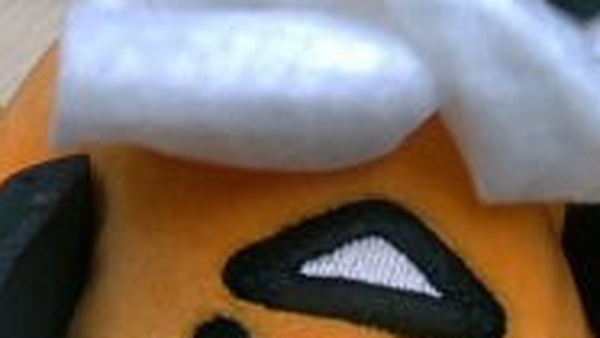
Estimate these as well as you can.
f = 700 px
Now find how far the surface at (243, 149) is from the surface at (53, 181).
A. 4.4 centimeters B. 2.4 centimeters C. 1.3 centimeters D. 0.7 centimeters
B
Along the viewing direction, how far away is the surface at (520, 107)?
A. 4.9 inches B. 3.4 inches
B
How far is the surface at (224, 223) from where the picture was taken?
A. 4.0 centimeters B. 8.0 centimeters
B
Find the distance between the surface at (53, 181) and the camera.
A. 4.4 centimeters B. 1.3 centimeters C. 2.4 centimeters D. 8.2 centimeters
D
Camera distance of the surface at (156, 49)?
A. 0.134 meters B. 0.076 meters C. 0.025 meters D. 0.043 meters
B
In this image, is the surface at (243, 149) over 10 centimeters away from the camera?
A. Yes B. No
B
